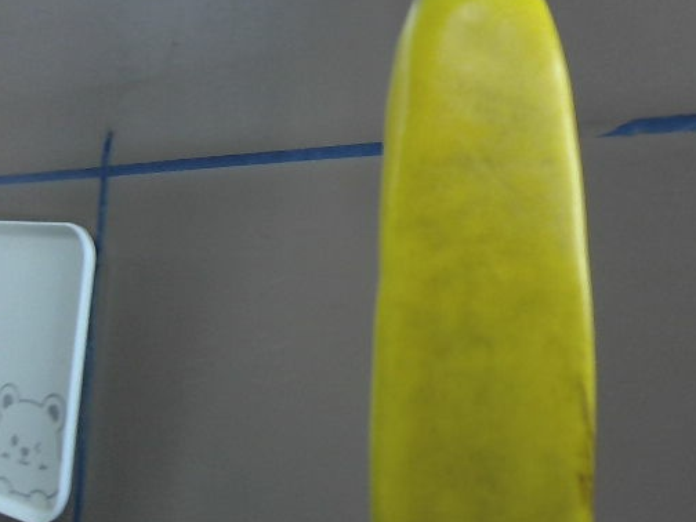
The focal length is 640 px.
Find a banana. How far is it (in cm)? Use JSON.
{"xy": [484, 377], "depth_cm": 11.8}
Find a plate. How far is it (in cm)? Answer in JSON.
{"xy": [26, 268], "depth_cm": 72.2}
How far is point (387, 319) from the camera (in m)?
0.130
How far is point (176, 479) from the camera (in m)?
0.548
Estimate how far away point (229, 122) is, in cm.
58.0
